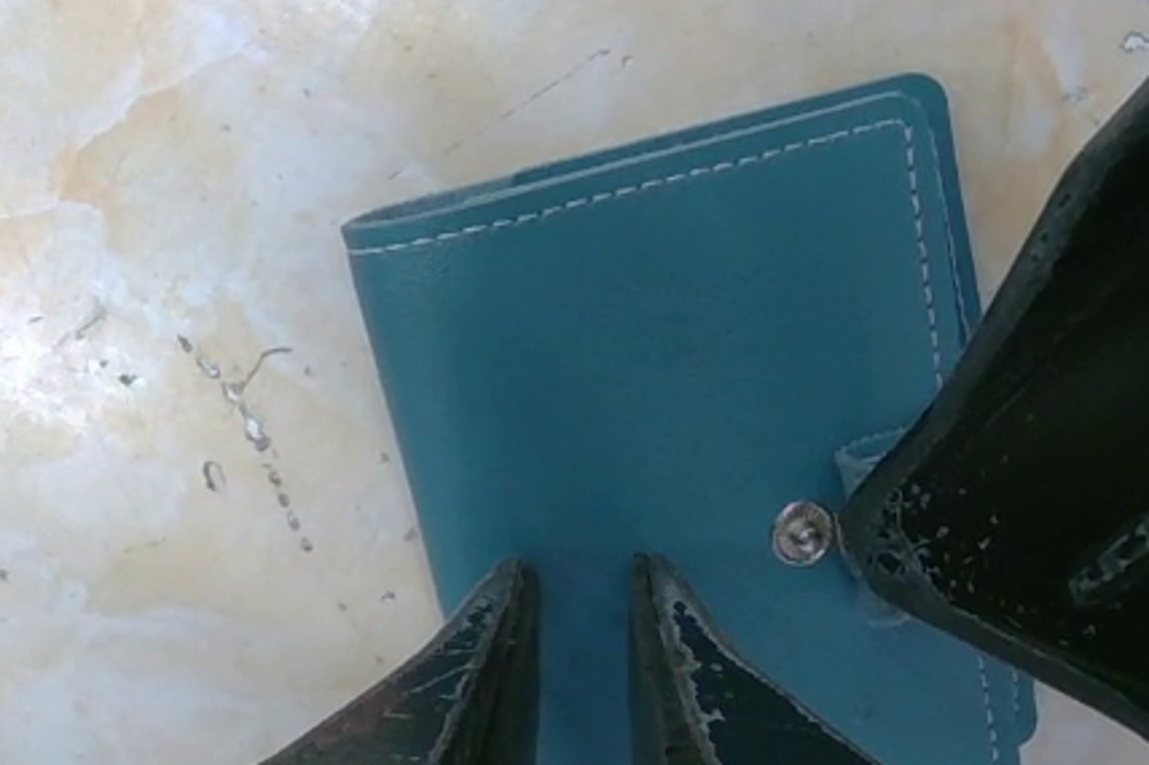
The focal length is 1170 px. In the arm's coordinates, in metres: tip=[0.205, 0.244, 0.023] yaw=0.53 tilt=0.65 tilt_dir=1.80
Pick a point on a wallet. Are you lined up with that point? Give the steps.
Wallet: at (672, 315)
Going straight down, the gripper lands at: (578, 577)
Error right in the picture ≈ 0.012 m
Error up in the picture ≈ 0.034 m
Picture right, in the arm's axes = (cos(yaw), sin(yaw)) = (cos(0.53), sin(0.53)) = (0.863, 0.506)
Picture up, in the arm's axes = (-sin(yaw), cos(yaw)) = (-0.506, 0.863)
Move = error right × picture right + error up × picture up = 0.012 × (0.863, 0.506) + 0.034 × (-0.506, 0.863) = (-0.007, 0.035) m
Target = tip + move = (0.205, 0.244) + (-0.007, 0.035) = (0.198, 0.279) m
Length of the move = √((-0.007)² + 0.035²) = 0.036 m
Lined up (within 0.02 m)? 0.036 ≥ 0.02, so no
